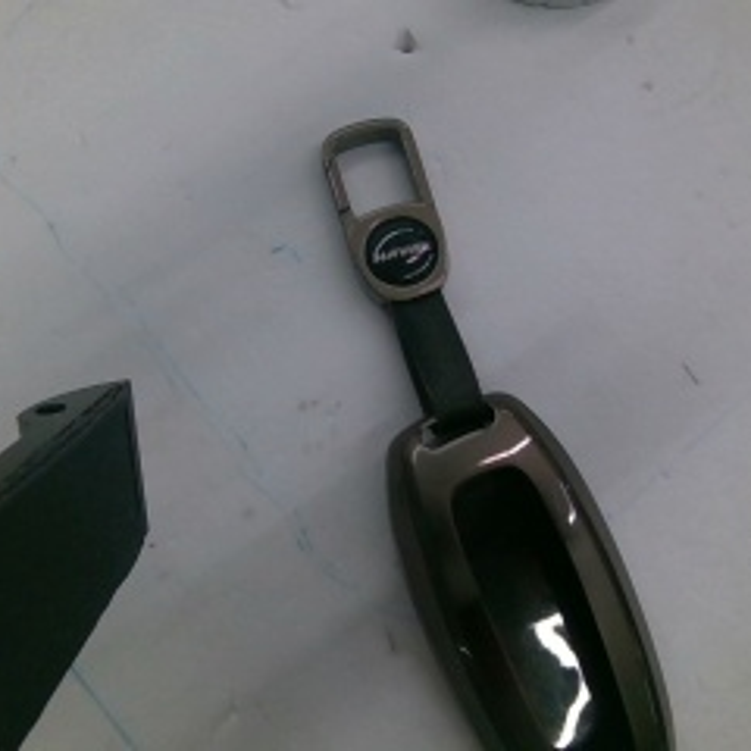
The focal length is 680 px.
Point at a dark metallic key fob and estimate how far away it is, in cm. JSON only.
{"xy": [521, 586], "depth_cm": 13.0}
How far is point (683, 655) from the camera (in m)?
0.15
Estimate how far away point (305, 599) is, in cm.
14.3
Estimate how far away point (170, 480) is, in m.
0.14
